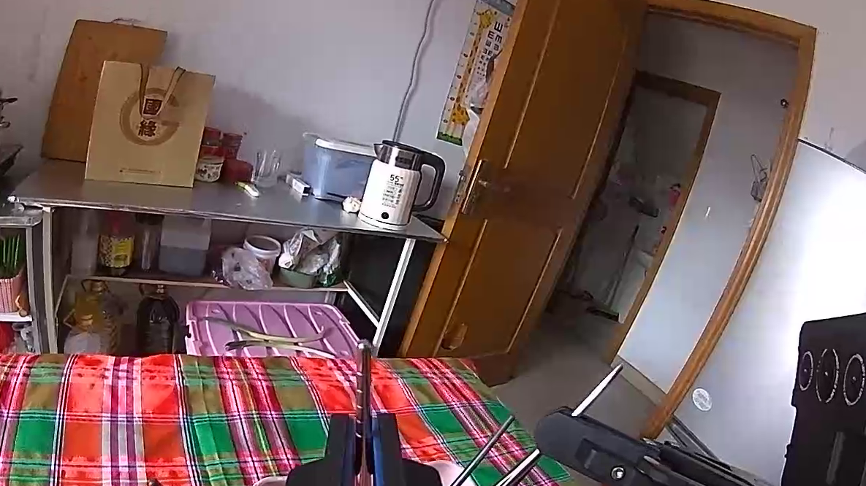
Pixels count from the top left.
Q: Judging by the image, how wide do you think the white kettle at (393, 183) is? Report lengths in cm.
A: My estimate is 21.7 centimeters.
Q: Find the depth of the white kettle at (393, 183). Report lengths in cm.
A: Approximately 121.3 centimeters.
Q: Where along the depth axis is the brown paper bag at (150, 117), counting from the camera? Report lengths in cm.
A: Roughly 99.2 centimeters.
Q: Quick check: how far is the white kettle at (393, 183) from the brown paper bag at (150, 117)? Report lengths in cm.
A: Around 68.9 centimeters.
